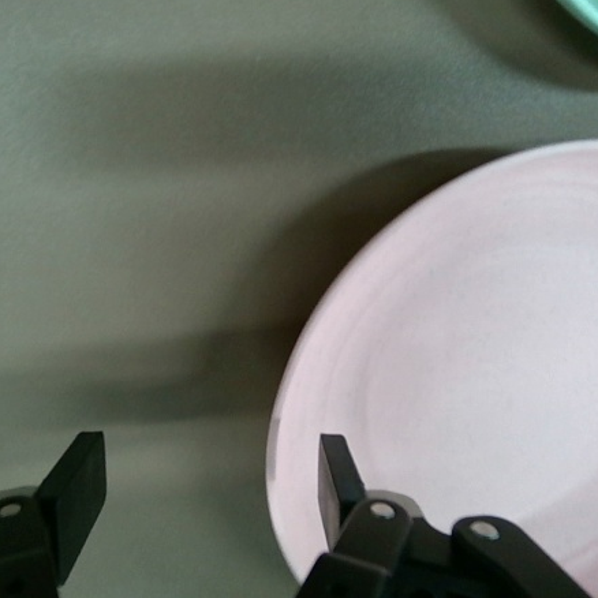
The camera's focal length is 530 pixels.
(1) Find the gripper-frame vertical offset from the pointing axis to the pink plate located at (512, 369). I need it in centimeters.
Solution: 2.2 centimeters up.
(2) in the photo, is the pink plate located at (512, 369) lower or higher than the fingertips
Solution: Higher.
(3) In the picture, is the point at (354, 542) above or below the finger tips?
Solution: Below.
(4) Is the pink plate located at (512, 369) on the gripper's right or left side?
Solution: Right.
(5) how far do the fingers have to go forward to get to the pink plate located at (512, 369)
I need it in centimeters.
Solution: ~4.7 centimeters.
